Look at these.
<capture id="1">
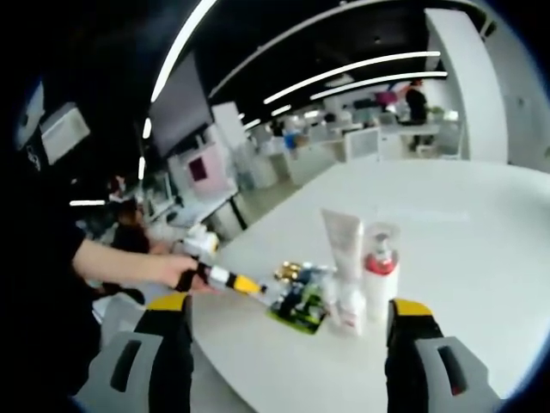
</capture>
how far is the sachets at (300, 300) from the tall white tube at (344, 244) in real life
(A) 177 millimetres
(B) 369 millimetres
(A) 177 millimetres

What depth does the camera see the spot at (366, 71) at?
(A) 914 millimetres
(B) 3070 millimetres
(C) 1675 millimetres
(B) 3070 millimetres

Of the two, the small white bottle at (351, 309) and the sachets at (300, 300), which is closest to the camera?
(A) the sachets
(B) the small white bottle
(B) the small white bottle

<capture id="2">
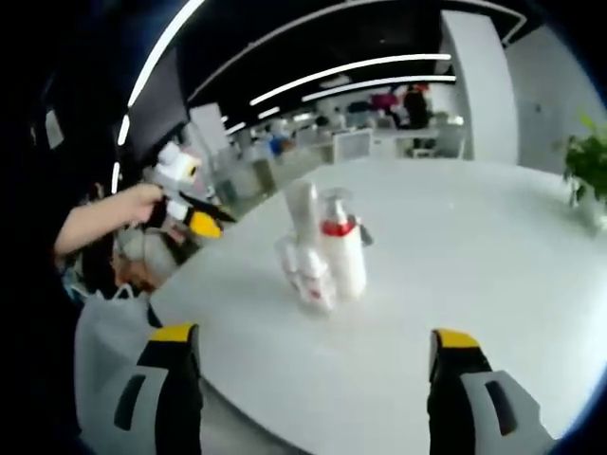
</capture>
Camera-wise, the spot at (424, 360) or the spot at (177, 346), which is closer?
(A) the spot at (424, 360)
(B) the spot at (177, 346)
(B) the spot at (177, 346)

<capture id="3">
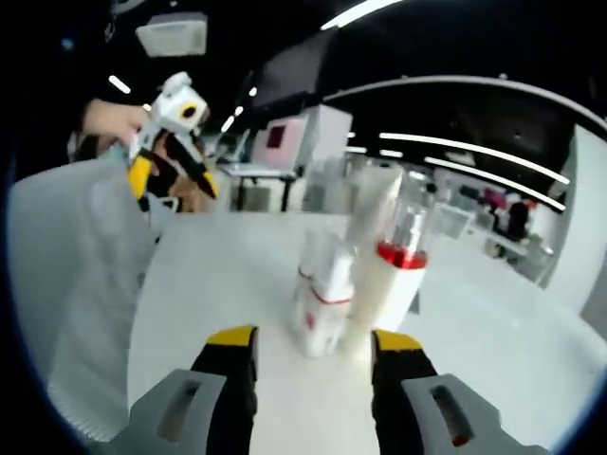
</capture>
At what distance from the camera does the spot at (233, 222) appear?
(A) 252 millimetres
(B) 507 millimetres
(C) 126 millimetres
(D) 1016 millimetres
(B) 507 millimetres

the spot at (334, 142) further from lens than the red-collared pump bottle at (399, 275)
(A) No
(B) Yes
(B) Yes

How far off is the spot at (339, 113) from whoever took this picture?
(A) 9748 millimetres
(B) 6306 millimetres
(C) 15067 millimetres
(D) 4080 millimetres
(D) 4080 millimetres

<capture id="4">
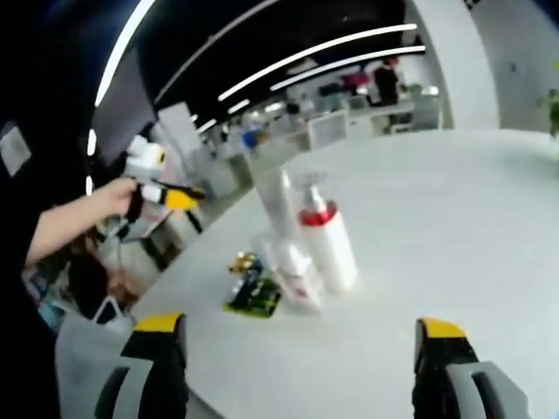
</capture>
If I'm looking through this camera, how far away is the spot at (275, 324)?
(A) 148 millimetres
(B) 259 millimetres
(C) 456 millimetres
(B) 259 millimetres

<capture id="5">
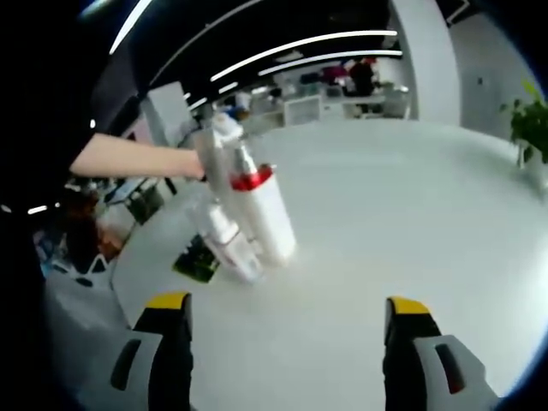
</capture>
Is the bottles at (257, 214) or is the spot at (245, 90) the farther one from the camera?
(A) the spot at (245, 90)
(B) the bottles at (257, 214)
(A) the spot at (245, 90)

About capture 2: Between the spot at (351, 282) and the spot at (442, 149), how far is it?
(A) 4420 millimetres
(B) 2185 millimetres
(B) 2185 millimetres

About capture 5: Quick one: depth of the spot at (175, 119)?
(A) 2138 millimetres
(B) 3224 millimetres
(B) 3224 millimetres

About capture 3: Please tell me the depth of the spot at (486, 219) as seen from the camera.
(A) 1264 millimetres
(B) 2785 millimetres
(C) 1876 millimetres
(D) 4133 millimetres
(B) 2785 millimetres

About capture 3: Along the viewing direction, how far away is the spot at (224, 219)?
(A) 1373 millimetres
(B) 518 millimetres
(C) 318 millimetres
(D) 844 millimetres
(B) 518 millimetres

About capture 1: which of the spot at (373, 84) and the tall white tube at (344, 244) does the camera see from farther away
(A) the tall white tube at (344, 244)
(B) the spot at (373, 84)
(B) the spot at (373, 84)

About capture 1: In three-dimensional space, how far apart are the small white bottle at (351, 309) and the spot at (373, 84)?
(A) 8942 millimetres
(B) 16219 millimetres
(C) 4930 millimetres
(C) 4930 millimetres

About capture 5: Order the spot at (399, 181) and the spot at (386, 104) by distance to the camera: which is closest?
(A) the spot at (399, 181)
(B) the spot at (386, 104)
(A) the spot at (399, 181)

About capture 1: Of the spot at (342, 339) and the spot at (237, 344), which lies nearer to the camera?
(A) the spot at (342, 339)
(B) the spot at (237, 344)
(A) the spot at (342, 339)

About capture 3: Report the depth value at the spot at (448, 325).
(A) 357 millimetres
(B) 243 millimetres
(B) 243 millimetres

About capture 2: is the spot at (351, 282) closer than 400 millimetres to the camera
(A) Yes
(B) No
(A) Yes

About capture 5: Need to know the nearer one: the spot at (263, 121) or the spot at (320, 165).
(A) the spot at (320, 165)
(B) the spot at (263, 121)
(A) the spot at (320, 165)

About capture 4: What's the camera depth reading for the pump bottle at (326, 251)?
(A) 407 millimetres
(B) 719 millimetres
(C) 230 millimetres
(C) 230 millimetres

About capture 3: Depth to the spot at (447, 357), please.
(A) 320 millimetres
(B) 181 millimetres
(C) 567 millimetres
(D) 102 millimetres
(B) 181 millimetres

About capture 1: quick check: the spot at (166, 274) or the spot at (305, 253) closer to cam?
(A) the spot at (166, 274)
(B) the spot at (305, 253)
(A) the spot at (166, 274)

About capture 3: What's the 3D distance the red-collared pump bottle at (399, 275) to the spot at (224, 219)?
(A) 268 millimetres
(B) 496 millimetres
(B) 496 millimetres

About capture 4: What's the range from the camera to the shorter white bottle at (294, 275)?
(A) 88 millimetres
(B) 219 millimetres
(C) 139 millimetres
(B) 219 millimetres

